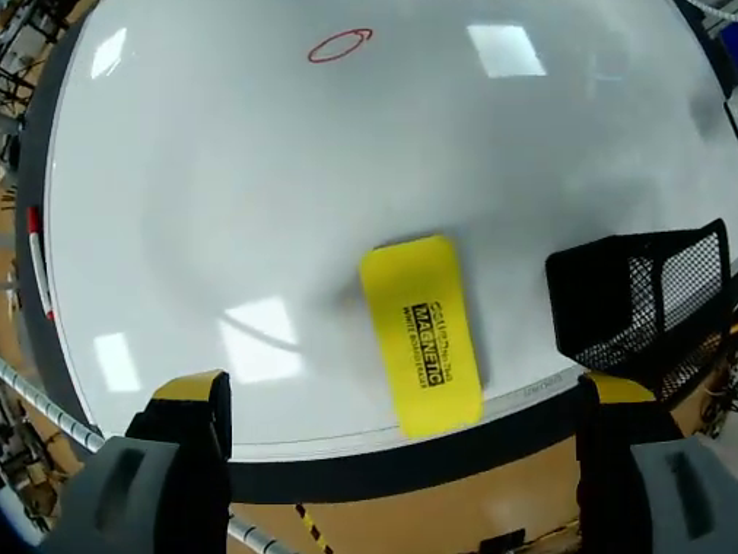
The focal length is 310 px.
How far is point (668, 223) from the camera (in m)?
0.20
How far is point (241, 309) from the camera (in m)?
0.17
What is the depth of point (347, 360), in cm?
17.4
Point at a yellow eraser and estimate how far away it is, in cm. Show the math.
Location: (412, 279)
Endpoints: (381, 347), (467, 326)
Span in the image = sqrt((467 - 381)^2 + (347 - 326)^2) = 89 px
Real span ≈ 4.6 cm
Depth = focal length * real span / span in the image = 310 * 4.6 / 89 = 16.0 cm
